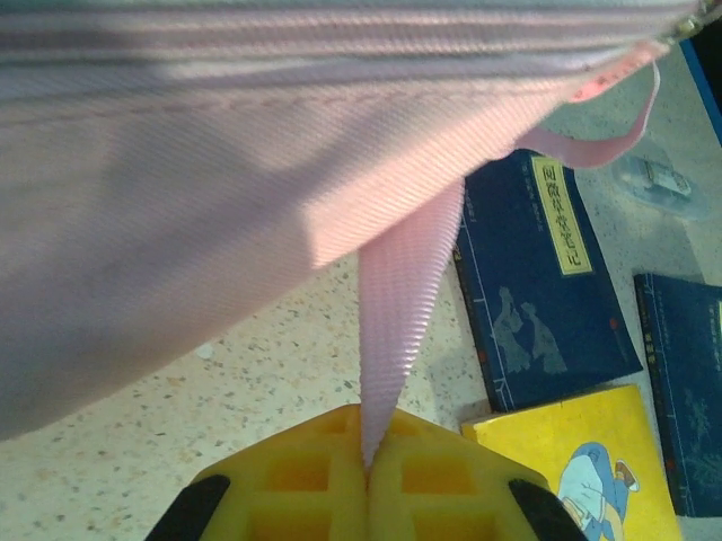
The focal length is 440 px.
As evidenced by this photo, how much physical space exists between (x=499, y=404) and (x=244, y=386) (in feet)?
0.486

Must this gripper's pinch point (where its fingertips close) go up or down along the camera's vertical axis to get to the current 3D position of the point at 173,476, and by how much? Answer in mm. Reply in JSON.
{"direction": "down", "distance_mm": 50}

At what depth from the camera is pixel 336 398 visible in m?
0.219

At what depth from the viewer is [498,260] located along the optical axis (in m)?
0.289

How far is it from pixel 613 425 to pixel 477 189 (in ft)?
0.582

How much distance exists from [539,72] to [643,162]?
0.418m

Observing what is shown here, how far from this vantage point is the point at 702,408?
13.71 inches

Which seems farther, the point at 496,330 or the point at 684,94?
the point at 684,94

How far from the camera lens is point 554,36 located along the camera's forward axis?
0.216ft

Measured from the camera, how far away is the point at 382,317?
0.243ft

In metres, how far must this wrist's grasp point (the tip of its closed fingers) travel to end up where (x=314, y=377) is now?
0.127

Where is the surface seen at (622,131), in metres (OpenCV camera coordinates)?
(0.264, -0.140, 0.440)

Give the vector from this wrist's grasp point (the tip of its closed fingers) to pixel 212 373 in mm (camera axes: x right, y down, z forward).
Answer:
(-67, 12, 102)

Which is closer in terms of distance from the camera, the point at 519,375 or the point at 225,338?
the point at 225,338

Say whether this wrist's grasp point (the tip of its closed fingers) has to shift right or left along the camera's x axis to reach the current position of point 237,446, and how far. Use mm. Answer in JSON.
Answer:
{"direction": "left", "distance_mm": 55}

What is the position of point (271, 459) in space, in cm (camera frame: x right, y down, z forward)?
(-1.4, 3.0, 6.9)

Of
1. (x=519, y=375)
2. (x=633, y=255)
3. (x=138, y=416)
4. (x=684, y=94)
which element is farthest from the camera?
(x=684, y=94)

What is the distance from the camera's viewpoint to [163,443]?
178 millimetres

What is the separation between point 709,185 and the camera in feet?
1.648

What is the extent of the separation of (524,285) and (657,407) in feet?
0.524

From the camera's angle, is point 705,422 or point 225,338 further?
point 705,422

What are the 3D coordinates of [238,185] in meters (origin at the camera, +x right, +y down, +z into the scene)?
(-0.017, -0.012, 0.063)

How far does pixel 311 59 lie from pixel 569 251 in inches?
12.13

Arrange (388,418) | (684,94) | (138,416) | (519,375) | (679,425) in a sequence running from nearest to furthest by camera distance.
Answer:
1. (388,418)
2. (138,416)
3. (519,375)
4. (679,425)
5. (684,94)

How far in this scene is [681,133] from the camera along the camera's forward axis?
50.8 centimetres

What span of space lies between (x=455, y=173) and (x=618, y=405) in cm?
28.5

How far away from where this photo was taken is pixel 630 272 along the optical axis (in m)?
0.375
